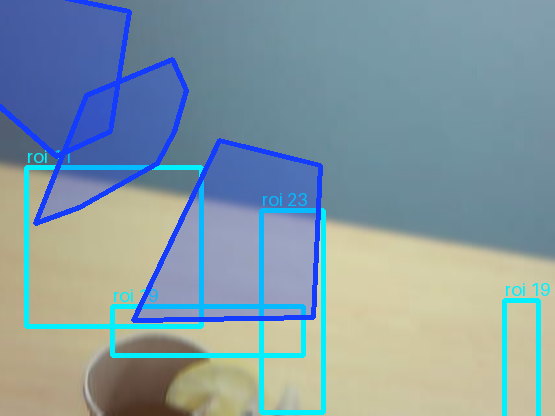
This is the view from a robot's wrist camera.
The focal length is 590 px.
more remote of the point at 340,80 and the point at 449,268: point at 340,80
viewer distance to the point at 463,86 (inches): 35.7
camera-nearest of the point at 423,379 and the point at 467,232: point at 423,379
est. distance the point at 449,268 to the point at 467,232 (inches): 13.8
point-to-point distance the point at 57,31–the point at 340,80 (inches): 19.7
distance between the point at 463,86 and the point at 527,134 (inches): 5.1
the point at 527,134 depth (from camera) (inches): 36.1
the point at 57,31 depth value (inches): 41.2
